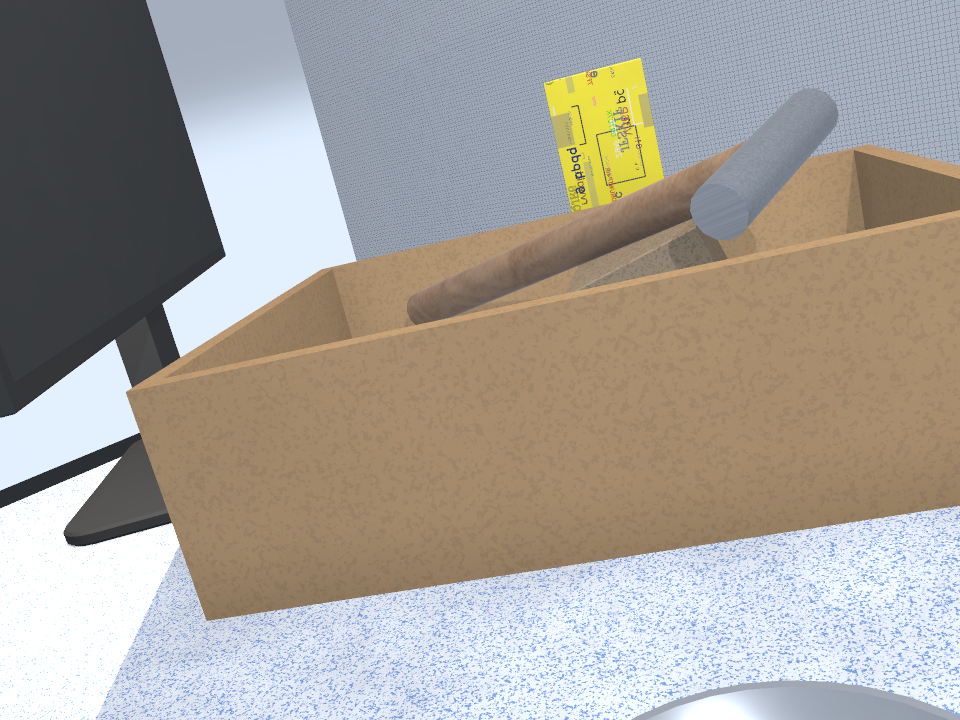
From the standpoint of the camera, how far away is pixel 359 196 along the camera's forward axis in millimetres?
5797

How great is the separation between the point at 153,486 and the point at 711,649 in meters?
0.451

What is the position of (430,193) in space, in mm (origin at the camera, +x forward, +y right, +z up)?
(5393, -286, 961)

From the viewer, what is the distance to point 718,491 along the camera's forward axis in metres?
0.402

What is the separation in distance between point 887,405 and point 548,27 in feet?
14.544

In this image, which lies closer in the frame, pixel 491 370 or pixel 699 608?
pixel 699 608

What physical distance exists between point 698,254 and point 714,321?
8.1 cm

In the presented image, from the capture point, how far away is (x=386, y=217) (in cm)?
570.3

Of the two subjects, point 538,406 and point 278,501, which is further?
point 278,501

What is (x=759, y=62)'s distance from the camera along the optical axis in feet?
12.804

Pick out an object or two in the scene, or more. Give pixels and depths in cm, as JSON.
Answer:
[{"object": "hammer", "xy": [651, 210], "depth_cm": 47.5}]

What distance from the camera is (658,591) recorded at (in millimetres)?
382

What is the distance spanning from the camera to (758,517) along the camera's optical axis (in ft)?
1.320

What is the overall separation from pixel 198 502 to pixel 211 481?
1.3 centimetres

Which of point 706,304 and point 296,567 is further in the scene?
point 296,567

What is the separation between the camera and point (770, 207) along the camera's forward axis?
642mm

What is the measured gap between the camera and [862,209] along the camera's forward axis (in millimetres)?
633

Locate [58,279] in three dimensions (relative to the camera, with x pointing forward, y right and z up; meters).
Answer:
(0.482, -0.217, 0.042)
